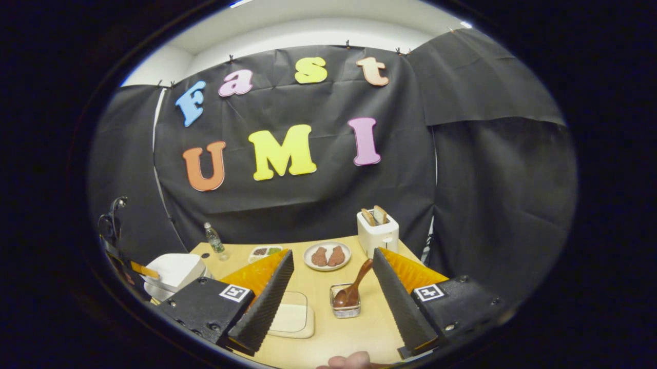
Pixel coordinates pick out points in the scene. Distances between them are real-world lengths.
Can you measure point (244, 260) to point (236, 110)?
89.2 cm
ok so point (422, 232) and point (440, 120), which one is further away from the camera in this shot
point (422, 232)
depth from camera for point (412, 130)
89.1 cm
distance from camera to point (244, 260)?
60.1 cm
